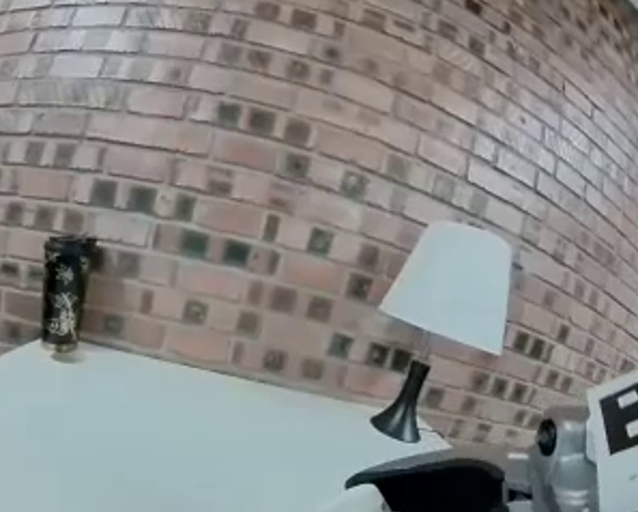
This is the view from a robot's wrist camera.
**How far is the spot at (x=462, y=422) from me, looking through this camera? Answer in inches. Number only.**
27.4

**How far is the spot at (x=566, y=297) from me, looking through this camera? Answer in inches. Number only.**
30.4

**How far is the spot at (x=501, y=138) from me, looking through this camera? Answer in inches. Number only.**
28.8

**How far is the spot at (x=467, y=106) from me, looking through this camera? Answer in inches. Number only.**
28.1

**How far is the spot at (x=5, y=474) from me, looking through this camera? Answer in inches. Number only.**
5.9

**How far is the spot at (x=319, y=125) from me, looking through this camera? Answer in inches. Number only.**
25.1

